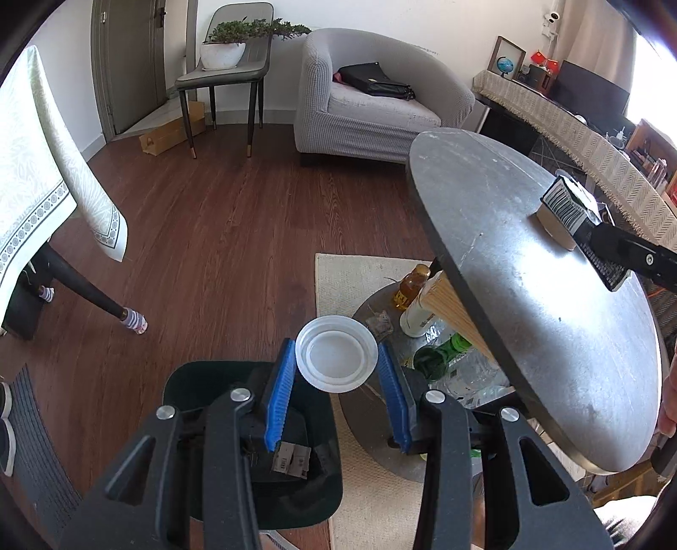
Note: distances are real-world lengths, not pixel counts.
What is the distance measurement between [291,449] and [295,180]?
96.1 cm

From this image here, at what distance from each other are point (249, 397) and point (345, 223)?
86.8cm

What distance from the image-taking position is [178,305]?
2.050 feet

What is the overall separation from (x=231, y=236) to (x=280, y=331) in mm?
374

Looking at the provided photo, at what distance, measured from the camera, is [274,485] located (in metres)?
0.410

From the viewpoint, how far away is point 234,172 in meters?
1.015

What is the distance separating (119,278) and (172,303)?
0.843 ft

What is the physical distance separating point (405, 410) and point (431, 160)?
20.6cm

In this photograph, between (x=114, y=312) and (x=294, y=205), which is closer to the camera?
(x=114, y=312)

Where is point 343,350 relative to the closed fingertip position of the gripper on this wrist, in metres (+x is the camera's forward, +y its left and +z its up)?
(-0.007, -0.004, 0.001)

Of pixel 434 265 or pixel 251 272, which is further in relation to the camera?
pixel 251 272

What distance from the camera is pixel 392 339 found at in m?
0.523

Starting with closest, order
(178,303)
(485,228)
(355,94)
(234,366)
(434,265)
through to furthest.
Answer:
(485,228), (234,366), (434,265), (178,303), (355,94)

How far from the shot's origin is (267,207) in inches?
35.47

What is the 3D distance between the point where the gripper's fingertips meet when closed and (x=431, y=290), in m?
0.207

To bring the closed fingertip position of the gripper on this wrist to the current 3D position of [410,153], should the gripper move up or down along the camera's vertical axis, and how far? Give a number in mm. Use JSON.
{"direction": "up", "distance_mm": 146}

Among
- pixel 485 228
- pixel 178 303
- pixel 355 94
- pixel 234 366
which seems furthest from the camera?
pixel 355 94

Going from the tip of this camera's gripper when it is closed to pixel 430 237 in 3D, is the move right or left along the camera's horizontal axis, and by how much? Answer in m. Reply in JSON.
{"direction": "right", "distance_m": 0.057}

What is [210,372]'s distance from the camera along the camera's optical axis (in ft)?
1.039

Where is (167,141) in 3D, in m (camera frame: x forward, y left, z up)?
(1.071, 0.939, 0.774)

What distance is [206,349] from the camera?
57.3cm

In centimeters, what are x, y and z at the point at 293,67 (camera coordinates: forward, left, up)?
(107.5, 23.6, 118.6)

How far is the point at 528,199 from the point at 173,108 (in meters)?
2.542

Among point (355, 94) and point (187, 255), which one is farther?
point (355, 94)

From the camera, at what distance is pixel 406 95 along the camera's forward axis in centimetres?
94.2

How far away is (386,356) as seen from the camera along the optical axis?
10.7cm

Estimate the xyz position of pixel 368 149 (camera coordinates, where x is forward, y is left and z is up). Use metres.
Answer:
(0.972, -0.134, 0.539)
